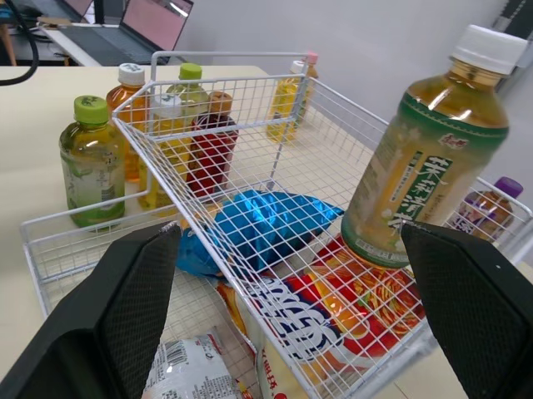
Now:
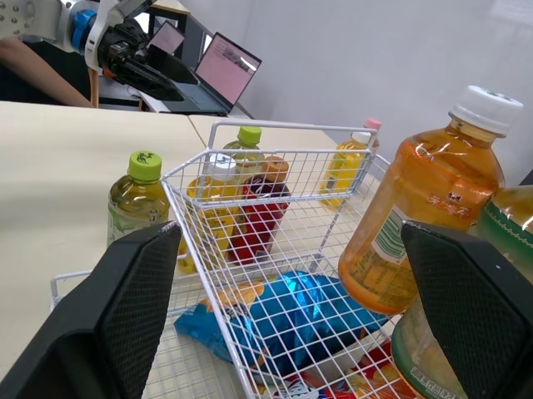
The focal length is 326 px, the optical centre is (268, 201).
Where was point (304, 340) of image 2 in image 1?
[271, 243]
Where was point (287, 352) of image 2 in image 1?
[257, 253]
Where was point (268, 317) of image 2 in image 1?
[238, 230]
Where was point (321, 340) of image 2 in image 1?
[285, 241]
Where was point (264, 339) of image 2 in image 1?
[236, 247]
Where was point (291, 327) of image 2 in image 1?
[258, 234]
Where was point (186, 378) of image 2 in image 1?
hidden
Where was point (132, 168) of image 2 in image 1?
[79, 113]
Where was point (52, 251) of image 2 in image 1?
[9, 212]
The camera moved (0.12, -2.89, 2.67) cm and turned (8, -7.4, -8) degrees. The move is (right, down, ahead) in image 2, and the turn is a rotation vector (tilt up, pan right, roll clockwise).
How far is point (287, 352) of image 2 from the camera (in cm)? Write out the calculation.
In image 1: (257, 253)
Lens distortion: small
Corrected for the turn = (257, 253) rotated by (-8, 7.4, 8) degrees = (289, 302)
Parallax in y = 302 − 352 = -50 px
Pixels from centre = 302 − 201 = 101 px
Depth = (focal length × move down − pixels from centre × move ahead) / parallax = (326 × (-2.89) − 101 × 2.67) / (-50) = (-942.14 − 269.67) / (-50) = -1211.81 / (-50) = 24.2 cm
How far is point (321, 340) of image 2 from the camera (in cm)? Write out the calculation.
In image 1: (285, 241)
Lens distortion: small
Corrected for the turn = (285, 241) rotated by (-8, 7.4, 8) degrees = (319, 294)
Parallax in y = 294 − 340 = -46 px
Pixels from centre = 294 − 201 = 93 px
Depth = (focal length × move down − pixels from centre × move ahead) / parallax = (326 × (-2.89) − 93 × 2.67) / (-46) = (-942.14 − 248.31) / (-46) = -1190.45 / (-46) = 25.9 cm
